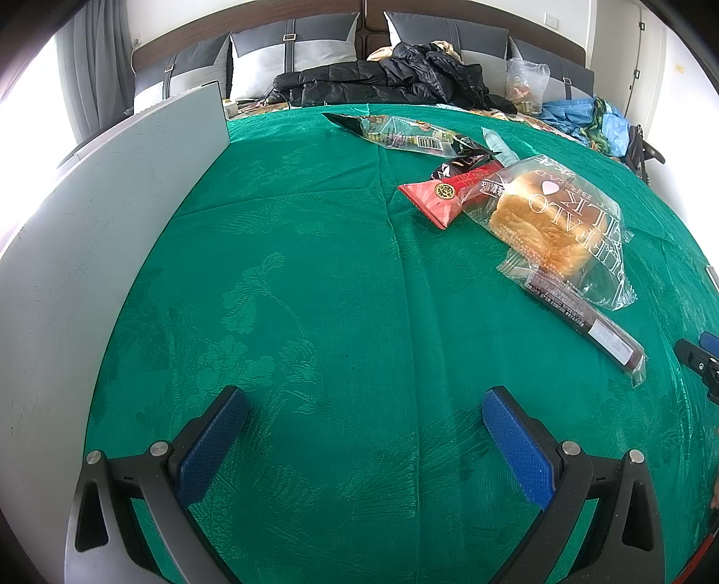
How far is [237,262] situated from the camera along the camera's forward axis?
162 millimetres

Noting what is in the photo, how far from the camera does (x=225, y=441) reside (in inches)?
3.34

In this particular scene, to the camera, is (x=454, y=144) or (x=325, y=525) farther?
(x=454, y=144)

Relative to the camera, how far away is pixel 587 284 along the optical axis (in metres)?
0.13

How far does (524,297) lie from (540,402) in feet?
0.21

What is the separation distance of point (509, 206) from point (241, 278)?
0.558 ft

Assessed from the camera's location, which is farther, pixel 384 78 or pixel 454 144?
pixel 384 78

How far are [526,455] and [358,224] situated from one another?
16.3cm

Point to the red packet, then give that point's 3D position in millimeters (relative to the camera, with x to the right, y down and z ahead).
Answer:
[443,196], at (54, -76, 172)

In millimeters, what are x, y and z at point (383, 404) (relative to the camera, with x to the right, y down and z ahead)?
(8, 40, 111)

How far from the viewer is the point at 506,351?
125 millimetres

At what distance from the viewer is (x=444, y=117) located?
358 mm

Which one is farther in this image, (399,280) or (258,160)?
(258,160)

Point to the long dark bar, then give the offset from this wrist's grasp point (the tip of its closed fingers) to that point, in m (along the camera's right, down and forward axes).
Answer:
[584,312], offset (0.127, -0.032, -0.009)

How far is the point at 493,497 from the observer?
84mm

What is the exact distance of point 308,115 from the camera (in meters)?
0.36

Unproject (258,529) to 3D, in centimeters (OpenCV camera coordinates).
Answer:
(-4.2, 8.8, 7.8)

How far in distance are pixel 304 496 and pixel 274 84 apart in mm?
1069

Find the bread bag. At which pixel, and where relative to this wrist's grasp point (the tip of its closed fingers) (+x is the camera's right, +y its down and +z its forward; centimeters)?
[546, 220], offset (10.8, -8.6, 0.1)

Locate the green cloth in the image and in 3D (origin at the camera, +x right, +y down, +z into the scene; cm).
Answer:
(292,292), at (-3.8, -0.8, 14.7)

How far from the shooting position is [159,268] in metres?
0.16
